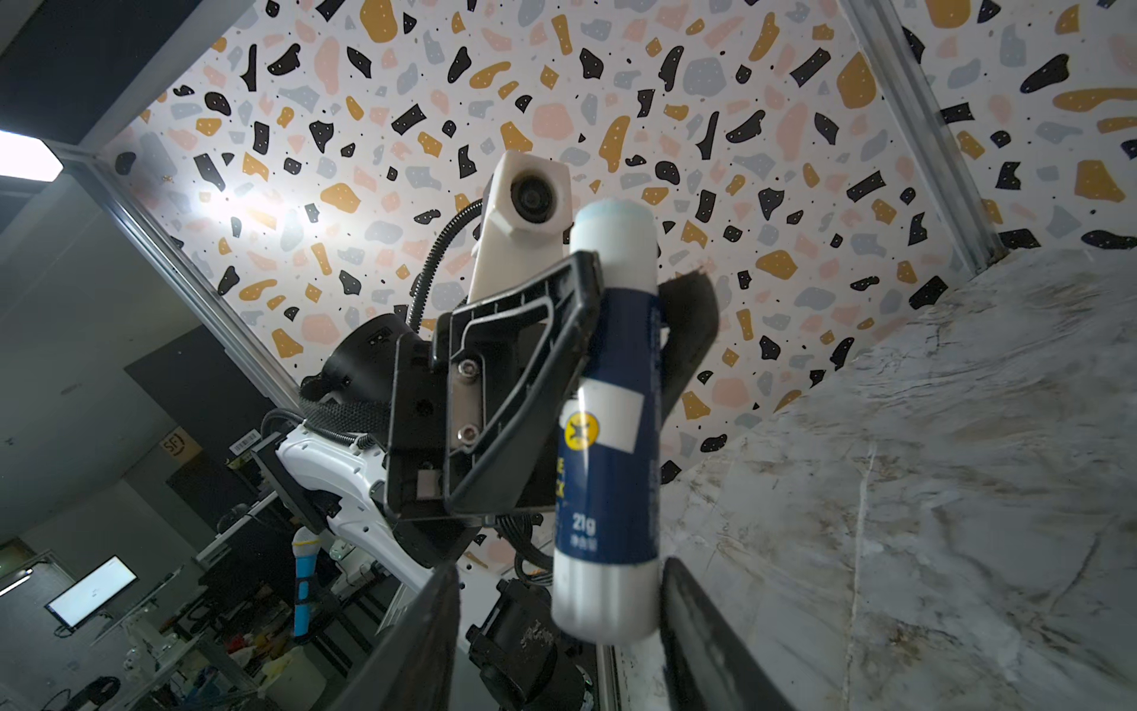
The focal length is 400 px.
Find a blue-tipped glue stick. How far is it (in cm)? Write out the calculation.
Location: (606, 556)
Opposite edges: (559, 421), (660, 423)
Span in pixels = sqrt((660 - 559)**2 + (423 - 421)**2) = 101 px
Physical span ~ 2.3 cm
Distance from the camera = focal length * physical span / span in pixels = 400 * 2.3 / 101 = 9.1 cm
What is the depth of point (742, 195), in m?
0.624
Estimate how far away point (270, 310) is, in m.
0.678
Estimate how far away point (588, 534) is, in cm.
8.6
